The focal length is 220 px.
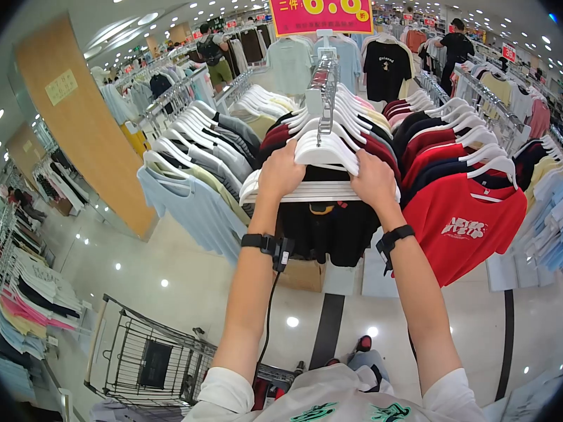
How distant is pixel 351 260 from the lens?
2.798 feet

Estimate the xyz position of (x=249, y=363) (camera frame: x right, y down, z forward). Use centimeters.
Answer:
(-5.0, 24.0, 27.6)

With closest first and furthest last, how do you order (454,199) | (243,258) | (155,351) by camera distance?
(243,258) → (454,199) → (155,351)

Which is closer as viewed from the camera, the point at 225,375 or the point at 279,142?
the point at 225,375

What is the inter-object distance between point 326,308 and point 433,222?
105.5cm

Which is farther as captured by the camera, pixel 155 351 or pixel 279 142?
pixel 155 351

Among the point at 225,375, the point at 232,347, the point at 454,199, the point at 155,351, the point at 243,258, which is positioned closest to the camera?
the point at 225,375

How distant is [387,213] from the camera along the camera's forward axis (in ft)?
1.229

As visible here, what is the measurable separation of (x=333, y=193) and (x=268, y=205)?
0.553 ft

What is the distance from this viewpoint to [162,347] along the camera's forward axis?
29.62 inches

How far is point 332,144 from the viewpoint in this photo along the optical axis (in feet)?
1.286

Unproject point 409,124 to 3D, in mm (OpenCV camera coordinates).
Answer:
(413, -276, 569)

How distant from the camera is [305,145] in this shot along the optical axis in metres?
0.397

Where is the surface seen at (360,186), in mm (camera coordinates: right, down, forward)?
(157, -49, 407)

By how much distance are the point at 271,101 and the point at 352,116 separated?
0.585m

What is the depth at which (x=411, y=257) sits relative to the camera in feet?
1.073

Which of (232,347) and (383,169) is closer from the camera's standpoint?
(232,347)

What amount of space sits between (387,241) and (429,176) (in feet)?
0.767

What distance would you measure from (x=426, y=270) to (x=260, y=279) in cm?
29.4

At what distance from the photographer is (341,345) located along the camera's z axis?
1.177 m

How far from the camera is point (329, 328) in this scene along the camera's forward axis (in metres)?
1.251

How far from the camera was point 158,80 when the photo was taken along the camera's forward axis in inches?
73.46

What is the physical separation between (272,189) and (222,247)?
48.9 cm
